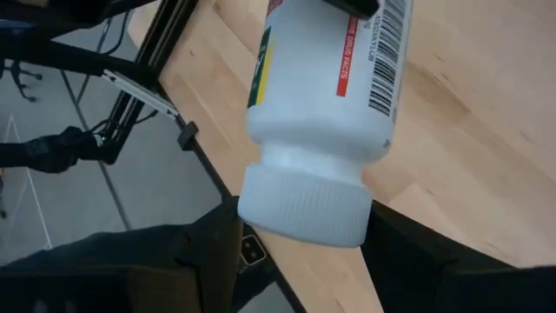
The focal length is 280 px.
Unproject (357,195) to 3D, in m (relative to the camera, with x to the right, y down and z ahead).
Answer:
(0.025, 0.011, 0.085)

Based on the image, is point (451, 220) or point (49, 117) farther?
point (49, 117)

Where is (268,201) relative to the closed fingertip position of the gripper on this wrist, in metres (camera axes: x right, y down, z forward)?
(-0.013, -0.006, -0.025)

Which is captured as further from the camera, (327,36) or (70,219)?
(70,219)

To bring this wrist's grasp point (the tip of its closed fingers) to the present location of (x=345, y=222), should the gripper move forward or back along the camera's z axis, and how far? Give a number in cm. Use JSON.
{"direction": "back", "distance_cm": 2.6}

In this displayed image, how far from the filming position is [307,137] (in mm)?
83

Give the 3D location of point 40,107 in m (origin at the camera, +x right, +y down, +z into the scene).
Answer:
(-2.897, -0.623, 3.438)

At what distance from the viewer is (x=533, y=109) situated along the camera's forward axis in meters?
0.266

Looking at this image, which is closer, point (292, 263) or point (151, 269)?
point (151, 269)

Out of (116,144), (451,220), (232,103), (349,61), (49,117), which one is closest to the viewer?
(349,61)

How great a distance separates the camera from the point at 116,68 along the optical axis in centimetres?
54.4

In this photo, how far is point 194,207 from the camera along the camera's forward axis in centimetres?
183.1

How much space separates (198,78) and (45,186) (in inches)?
156.41

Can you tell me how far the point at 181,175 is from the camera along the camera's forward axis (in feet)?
6.236

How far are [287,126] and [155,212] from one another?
2235 mm

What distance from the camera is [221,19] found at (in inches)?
19.68

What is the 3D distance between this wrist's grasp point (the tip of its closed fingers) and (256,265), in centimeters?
35.7

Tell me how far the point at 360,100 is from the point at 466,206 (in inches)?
11.45

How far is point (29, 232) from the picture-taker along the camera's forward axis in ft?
12.527

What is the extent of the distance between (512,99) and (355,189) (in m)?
0.291

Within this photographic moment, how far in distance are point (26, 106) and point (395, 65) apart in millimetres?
5005

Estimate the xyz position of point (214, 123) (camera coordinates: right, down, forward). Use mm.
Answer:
(-113, -62, 518)

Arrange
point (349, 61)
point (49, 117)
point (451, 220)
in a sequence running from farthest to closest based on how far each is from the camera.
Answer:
point (49, 117), point (451, 220), point (349, 61)

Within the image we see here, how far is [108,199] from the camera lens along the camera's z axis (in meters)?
2.511

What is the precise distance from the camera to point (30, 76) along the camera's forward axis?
3.568 meters

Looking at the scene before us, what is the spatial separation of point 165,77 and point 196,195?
51.75 inches

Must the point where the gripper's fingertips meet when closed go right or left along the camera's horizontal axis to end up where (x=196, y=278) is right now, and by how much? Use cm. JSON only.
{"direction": "left", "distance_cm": 2.7}
